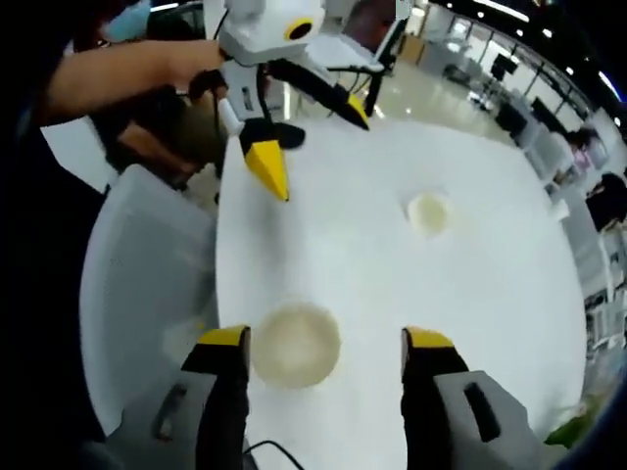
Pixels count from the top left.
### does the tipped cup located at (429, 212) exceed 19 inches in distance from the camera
No

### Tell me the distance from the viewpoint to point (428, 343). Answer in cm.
It's roughly 8.0 centimeters from the lens.

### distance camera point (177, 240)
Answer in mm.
I'd estimate 253 millimeters.

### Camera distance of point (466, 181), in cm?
It's about 41.0 centimeters away.

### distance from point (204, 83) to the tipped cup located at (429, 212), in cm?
They're about 36.3 centimeters apart.

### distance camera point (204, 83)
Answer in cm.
It's 13.6 centimeters away.

